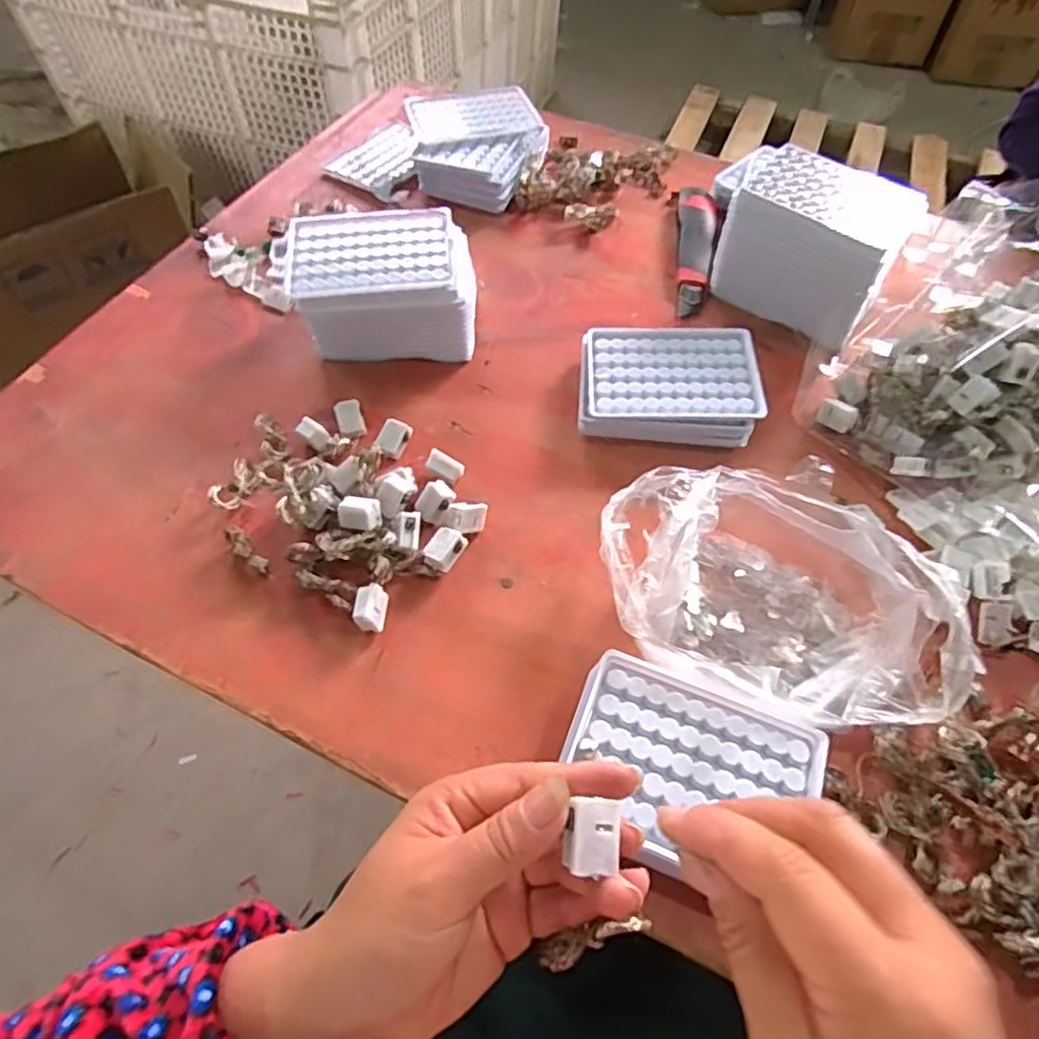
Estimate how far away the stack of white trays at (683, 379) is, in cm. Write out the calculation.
Edges: (578, 393), (766, 397)
True span: about 14.9 cm
Span in the image = sqrt((766 - 578)^2 + (397 - 393)^2) = 188 px
Focal length: about 660 px
Distance = focal length * true span / span in the image = 660 * 14.9 / 188 = 52.3 cm
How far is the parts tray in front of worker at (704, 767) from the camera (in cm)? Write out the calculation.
Edges: (579, 700), (819, 796)
True span: about 14.3 cm
Span in the image = sqrt((819 - 579)^2 + (796 - 700)^2) = 258 px
Distance = focal length * true span / span in the image = 660 * 14.3 / 258 = 36.6 cm
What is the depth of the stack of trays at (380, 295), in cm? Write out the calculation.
Edges: (284, 285), (477, 285)
True span: about 16.0 cm
Span in the image = 477 - 284 = 193 px
Distance = focal length * true span / span in the image = 660 * 16.0 / 193 = 54.7 cm
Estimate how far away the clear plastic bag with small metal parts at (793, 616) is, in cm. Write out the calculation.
Edges: (600, 518), (984, 671)
True span: about 26.0 cm
Span in the image = sqrt((984 - 600)^2 + (671 - 518)^2) = 413 px
Distance = focal length * true span / span in the image = 660 * 26.0 / 413 = 41.5 cm
